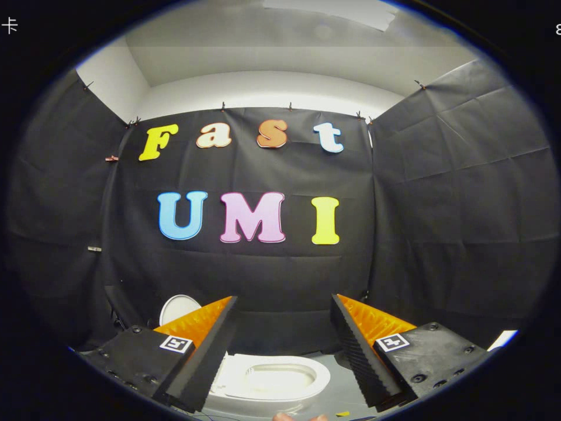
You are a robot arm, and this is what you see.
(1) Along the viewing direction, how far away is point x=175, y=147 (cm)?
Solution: Maybe 107.6cm.
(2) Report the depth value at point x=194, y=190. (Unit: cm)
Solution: Approximately 106.6cm.
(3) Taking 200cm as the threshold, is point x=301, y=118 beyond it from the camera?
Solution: Nope.
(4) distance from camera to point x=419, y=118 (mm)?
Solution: It's roughly 798mm from the lens.
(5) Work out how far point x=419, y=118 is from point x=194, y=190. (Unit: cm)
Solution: Best guess: 153.4cm.
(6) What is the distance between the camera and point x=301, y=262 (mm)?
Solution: Roughly 1067mm from the viewpoint.
